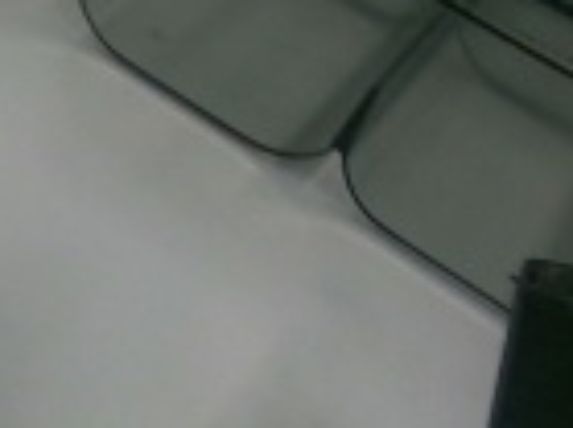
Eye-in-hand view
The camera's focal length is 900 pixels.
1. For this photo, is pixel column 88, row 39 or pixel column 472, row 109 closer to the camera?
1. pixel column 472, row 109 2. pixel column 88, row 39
1
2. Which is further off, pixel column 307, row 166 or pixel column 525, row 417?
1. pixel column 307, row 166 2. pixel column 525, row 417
1
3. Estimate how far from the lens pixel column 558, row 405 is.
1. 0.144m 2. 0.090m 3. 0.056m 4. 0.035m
2
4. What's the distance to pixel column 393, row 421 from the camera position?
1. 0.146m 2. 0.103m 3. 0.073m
1
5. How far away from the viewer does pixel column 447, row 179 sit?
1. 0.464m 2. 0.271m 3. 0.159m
3
